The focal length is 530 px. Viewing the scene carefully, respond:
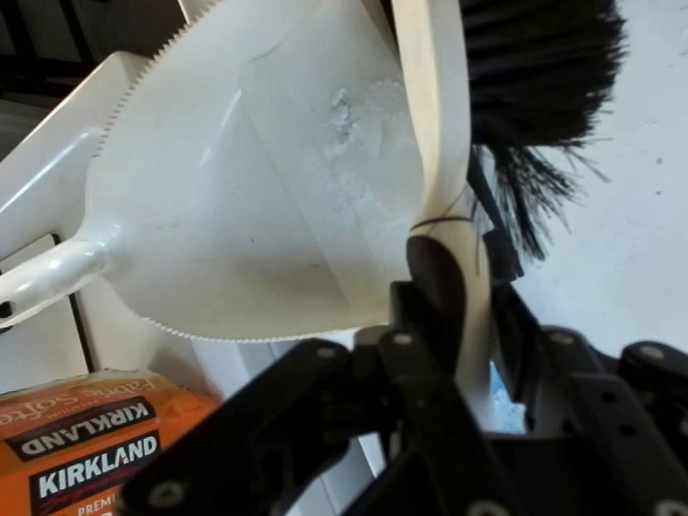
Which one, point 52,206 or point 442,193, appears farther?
point 52,206

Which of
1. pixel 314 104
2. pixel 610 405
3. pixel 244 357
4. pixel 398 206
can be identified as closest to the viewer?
pixel 610 405

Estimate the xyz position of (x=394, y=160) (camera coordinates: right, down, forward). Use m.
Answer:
(0.028, -0.053, 0.288)

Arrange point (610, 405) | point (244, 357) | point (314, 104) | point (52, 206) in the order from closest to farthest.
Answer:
point (610, 405) → point (314, 104) → point (244, 357) → point (52, 206)

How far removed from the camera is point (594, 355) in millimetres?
120

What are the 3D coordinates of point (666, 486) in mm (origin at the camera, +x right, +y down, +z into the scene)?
(45, 32, 73)

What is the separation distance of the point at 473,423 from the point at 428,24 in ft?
0.353

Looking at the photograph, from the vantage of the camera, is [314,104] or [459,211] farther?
[314,104]

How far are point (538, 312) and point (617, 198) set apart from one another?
0.066 meters

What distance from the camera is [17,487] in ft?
0.843

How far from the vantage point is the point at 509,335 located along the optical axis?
14.8 centimetres

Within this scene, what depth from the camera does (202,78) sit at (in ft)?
1.039

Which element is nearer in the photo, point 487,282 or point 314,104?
point 487,282

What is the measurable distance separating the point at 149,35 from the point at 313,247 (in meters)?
1.494

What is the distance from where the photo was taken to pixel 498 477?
7.5cm

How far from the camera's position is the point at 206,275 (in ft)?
1.094

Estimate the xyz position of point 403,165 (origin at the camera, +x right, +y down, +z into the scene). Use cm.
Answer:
(3.3, -5.0, 28.6)

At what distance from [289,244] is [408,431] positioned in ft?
0.808

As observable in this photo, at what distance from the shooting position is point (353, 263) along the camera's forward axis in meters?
0.305

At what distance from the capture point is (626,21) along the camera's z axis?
0.236 metres

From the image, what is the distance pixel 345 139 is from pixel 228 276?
0.379ft

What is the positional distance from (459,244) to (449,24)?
0.202 ft

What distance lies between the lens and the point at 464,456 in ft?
0.263
